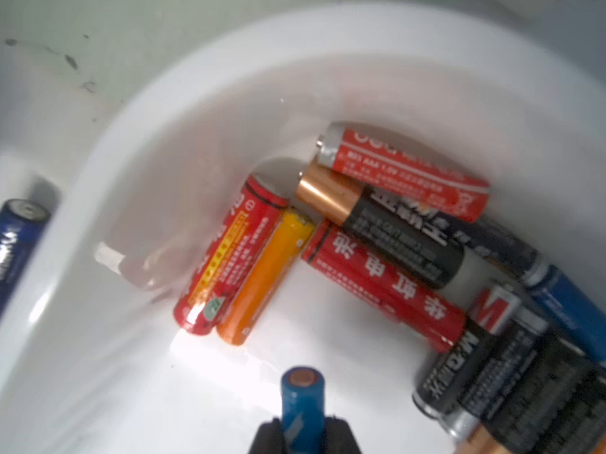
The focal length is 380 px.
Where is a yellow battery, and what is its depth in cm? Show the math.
Position in the image: (294, 230)
Edge pixels: (226, 342), (303, 215)
Size in pixels = √((303 − 226)² + (342 − 215)²) = 149 px
True size ≈ 4.4 cm
Depth = focal length × true size / size in pixels = 380 × 4.4 / 149 = 11.2 cm
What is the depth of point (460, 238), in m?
0.105
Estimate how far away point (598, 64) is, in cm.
10.3
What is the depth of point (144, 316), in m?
0.132
